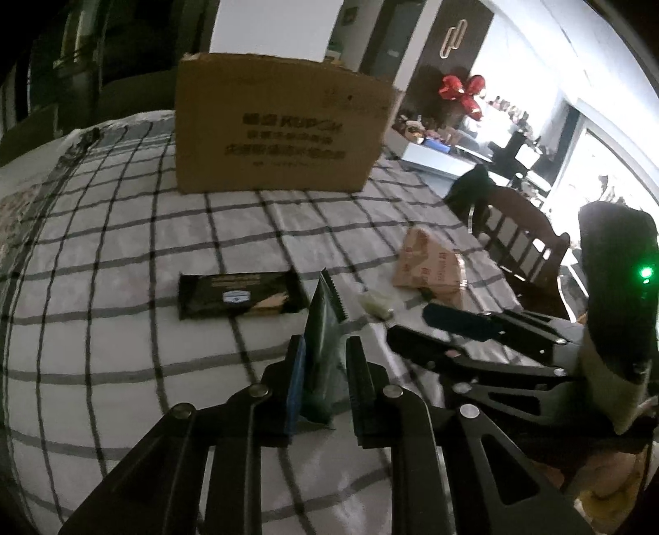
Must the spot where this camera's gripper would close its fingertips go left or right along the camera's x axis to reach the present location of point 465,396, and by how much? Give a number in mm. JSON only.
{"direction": "right", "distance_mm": 54}

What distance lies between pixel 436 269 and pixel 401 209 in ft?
0.441

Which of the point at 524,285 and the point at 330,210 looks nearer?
the point at 330,210

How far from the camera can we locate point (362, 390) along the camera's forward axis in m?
0.080

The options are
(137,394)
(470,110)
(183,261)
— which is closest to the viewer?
(137,394)

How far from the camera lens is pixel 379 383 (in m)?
0.085

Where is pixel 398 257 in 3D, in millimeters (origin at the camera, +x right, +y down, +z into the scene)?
(75, -23, 256)

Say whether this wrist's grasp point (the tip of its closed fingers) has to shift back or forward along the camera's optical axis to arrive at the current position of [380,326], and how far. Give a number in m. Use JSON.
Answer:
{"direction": "forward", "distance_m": 0.065}

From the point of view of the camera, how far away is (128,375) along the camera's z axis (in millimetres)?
118

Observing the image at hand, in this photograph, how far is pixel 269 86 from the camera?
173 mm

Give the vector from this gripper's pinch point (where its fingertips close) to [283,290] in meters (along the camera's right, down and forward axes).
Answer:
(-0.031, -0.027, 0.052)

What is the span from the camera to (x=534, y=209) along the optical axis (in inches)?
16.52

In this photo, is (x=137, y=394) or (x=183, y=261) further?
(x=183, y=261)

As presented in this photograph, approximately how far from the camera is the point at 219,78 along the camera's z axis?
150 millimetres

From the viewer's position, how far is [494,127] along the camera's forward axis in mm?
2231

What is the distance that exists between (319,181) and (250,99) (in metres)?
0.131

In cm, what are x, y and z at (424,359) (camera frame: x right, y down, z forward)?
(5.1, 4.2, 12.1)

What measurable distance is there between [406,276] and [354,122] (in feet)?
0.553

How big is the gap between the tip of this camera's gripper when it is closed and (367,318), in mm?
74

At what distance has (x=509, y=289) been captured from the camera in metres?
0.274

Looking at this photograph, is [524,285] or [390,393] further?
[524,285]

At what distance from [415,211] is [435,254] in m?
0.134

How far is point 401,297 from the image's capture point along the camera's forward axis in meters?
0.221

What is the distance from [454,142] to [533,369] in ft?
9.213

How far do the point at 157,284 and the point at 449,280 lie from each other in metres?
0.251

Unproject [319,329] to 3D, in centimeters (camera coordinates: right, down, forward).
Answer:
(-0.3, 2.4, 12.2)

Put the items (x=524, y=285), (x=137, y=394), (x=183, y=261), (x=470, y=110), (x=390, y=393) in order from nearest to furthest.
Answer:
(x=390, y=393) < (x=137, y=394) < (x=183, y=261) < (x=524, y=285) < (x=470, y=110)
